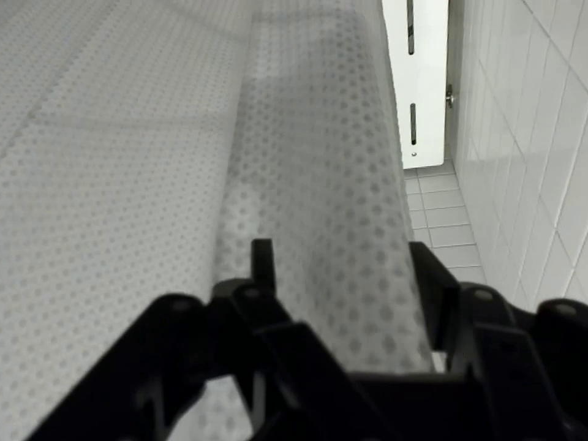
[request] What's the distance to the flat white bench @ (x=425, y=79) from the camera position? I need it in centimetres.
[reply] Approximately 131.0 centimetres.
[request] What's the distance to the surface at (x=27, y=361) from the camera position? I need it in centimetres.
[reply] Approximately 17.4 centimetres.
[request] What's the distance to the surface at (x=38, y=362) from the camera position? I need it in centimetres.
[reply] Approximately 17.4 centimetres.
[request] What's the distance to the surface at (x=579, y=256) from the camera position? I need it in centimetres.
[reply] Approximately 62.8 centimetres.
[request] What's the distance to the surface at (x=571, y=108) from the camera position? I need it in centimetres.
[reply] Approximately 59.6 centimetres.
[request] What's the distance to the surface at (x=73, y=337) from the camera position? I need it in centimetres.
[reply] Approximately 18.1 centimetres.
